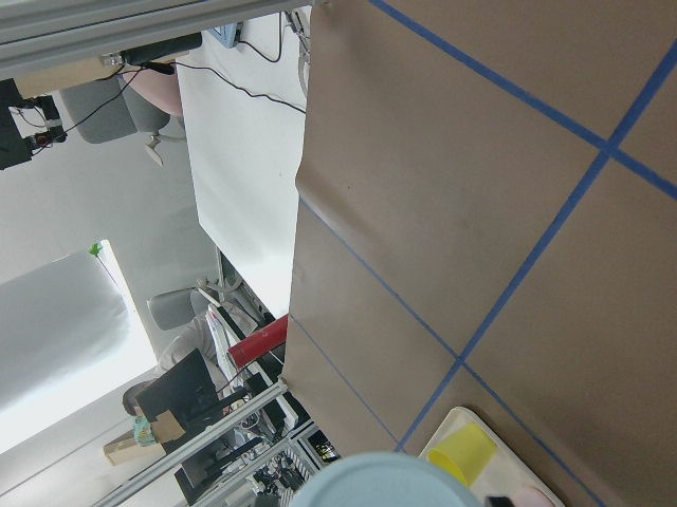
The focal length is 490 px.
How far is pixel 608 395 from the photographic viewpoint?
0.531 m

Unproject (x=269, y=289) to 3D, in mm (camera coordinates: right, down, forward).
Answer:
(-224, 121, 1550)

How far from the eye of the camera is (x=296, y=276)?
1066 millimetres

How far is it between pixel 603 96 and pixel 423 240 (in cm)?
30.6

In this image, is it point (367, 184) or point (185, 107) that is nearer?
point (367, 184)

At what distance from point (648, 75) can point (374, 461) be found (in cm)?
38.5

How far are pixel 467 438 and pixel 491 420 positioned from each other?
4.5 centimetres

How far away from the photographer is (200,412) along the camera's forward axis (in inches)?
87.99

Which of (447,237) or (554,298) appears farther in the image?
(447,237)

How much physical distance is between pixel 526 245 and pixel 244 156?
2.892ft

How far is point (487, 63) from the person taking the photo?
0.468 metres

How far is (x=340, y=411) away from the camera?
4.026 feet

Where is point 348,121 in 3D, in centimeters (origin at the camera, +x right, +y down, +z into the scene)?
(1.2, -18.0, 67.6)

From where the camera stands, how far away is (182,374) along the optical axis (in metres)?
2.134

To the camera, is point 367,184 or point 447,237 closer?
point 447,237

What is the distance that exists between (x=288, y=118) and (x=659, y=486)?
2.769ft

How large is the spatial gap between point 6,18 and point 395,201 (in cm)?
46.2

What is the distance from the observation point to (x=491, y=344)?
2.130ft

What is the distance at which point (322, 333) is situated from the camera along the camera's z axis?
3.593 feet

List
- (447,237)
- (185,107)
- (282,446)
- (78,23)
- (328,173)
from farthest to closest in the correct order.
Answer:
(282,446) → (185,107) → (328,173) → (447,237) → (78,23)

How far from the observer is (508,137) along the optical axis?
48.7 cm

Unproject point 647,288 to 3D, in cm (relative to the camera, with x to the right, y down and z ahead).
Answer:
(27.8, 3.3, 44.1)

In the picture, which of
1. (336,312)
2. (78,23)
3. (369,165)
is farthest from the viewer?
(336,312)
